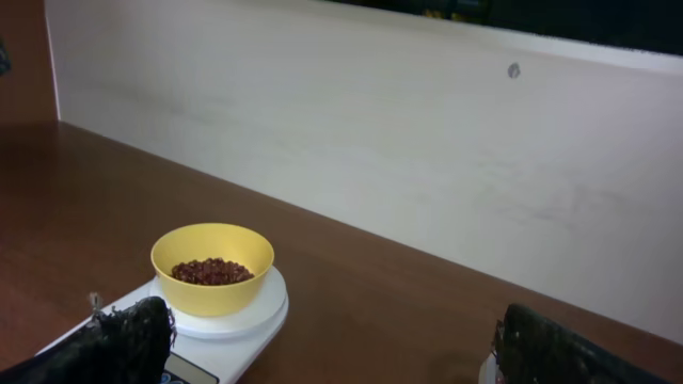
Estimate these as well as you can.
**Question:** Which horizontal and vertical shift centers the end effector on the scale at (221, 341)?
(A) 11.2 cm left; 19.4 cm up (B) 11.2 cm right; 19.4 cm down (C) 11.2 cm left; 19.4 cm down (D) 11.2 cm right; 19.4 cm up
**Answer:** C

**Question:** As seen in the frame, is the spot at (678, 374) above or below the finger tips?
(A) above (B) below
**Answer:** B

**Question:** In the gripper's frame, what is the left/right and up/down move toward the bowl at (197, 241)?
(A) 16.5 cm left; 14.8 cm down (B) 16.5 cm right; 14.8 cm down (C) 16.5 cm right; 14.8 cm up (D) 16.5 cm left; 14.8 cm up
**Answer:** A

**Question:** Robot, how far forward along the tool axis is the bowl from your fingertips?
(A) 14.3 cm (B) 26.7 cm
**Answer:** B

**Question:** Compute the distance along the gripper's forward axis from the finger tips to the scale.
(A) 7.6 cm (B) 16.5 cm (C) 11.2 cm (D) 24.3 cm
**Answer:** B

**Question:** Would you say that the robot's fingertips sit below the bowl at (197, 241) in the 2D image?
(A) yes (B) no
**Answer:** A

